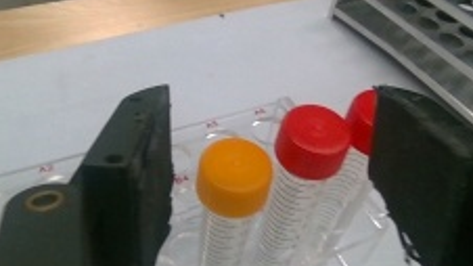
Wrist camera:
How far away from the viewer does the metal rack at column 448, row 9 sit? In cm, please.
approx. 30.9 cm
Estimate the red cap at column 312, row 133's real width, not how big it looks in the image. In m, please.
approx. 0.020 m
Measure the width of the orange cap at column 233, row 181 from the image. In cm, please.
approx. 2.0 cm
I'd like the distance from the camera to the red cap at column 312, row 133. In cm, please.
approx. 12.8 cm
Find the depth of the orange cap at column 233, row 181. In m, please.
approx. 0.120 m
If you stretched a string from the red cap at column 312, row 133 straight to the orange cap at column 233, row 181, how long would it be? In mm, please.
approx. 27 mm
